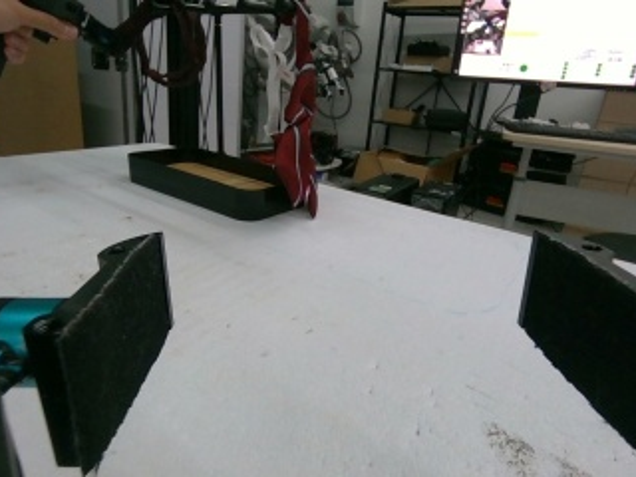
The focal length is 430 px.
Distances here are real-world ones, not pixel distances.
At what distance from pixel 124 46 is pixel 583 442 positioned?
22.03 inches

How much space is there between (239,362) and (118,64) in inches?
86.64

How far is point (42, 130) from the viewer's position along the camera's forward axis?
1783 millimetres

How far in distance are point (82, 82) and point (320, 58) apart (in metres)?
1.558

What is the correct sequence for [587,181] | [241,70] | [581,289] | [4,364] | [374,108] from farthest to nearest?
[374,108]
[241,70]
[587,181]
[581,289]
[4,364]

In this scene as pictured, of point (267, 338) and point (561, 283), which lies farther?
point (267, 338)

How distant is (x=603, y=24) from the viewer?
144.6 cm

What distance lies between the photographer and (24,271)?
0.268m

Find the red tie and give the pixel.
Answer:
(303, 130)

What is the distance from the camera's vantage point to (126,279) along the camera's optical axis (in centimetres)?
7.7

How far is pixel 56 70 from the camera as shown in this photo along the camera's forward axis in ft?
5.765

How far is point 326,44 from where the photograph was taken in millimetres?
3110

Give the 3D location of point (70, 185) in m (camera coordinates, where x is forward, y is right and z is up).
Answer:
(0.449, -0.264, 0.056)

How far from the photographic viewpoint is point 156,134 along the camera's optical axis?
1.517 m

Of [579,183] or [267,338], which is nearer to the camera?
[267,338]

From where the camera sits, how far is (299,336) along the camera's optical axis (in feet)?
0.760

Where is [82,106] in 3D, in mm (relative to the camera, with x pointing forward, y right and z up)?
(2230, -1251, 703)

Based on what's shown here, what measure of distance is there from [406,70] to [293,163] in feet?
9.518
